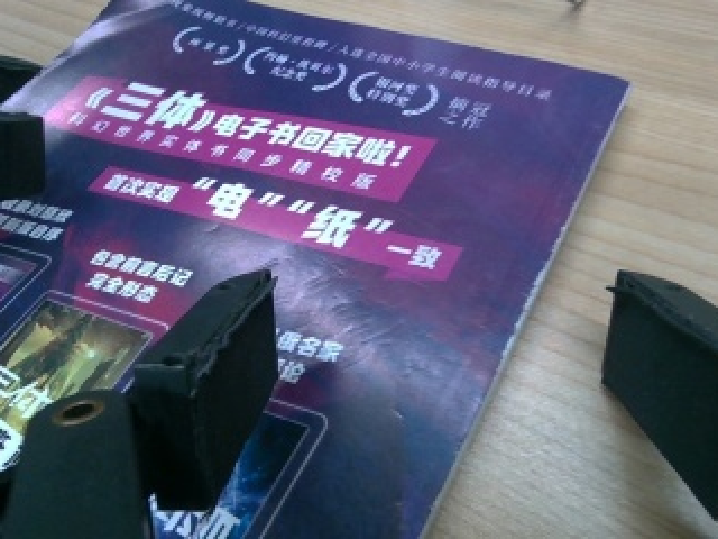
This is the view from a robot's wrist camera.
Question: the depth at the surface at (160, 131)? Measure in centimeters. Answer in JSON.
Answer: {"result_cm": 16.0}

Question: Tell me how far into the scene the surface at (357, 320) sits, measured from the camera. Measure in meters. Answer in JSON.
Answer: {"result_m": 0.111}

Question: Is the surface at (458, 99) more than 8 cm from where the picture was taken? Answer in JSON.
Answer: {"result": true}

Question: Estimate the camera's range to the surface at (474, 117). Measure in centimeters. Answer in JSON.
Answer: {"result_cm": 13.4}

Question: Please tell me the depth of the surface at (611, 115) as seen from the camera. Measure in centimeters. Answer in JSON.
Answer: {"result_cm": 12.4}

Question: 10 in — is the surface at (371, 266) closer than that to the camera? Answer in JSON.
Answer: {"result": true}

